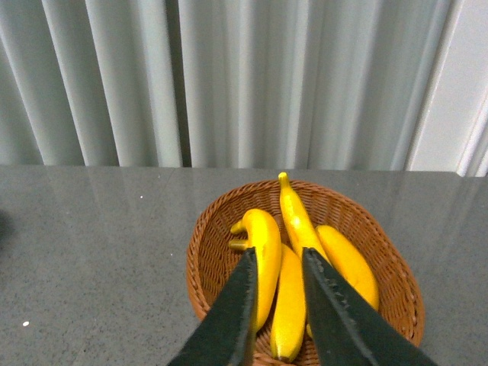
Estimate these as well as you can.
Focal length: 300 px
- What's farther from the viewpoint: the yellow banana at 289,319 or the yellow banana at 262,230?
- The yellow banana at 262,230.
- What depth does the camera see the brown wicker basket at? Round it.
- Approx. 39cm.
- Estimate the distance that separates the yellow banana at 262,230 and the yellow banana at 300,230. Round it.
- Approx. 7cm.
